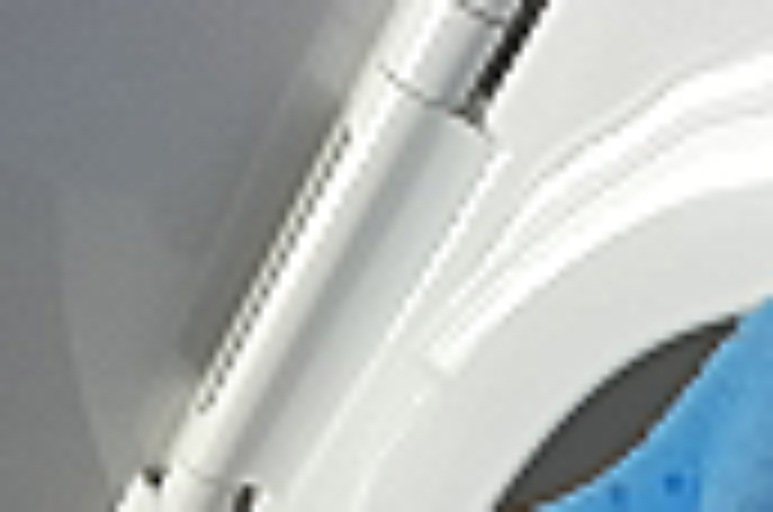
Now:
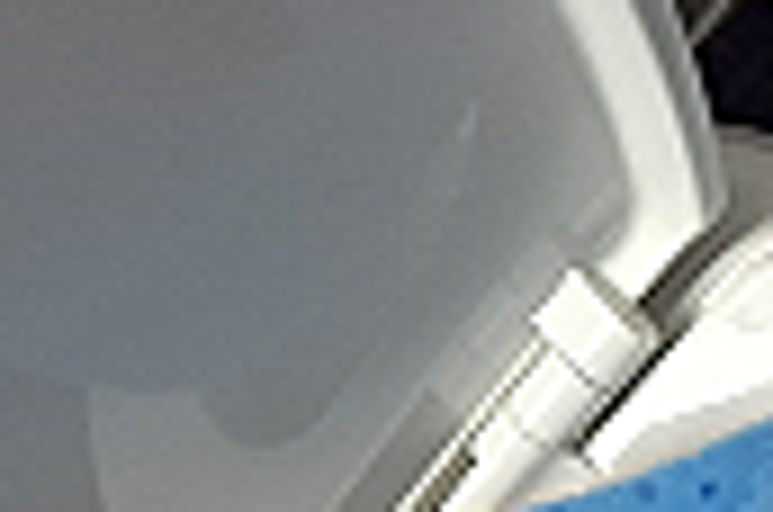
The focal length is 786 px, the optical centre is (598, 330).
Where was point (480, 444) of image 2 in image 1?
[354, 116]
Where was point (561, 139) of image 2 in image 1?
out of view
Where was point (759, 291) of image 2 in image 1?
out of view
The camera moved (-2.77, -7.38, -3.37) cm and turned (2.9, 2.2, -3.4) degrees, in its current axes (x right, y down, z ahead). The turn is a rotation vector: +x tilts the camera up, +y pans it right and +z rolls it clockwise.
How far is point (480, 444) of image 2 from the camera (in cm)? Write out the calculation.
In image 1: (354, 116)
Lens distortion: small
Without the rotation = (354, 116) rotated by (-2.9, -2.2, 3.4) degrees = (336, 141)
Shift in y = 141 − 444 = -303 px
Pixels from centre = 141 − 330 = -189 px
Depth = (focal length × move down − pixels from centre × move ahead) ÷ shift = (786 × (-7.38) − (-189) × (-3.37)) ÷ (-303) = (-5800.68 − 636.93) ÷ (-303) = -6437.61 ÷ (-303) = 21.2 cm
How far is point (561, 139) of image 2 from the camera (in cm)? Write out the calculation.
In image 1: out of view, so can't triangulate
Estimated depth ≈ 16.8 cm
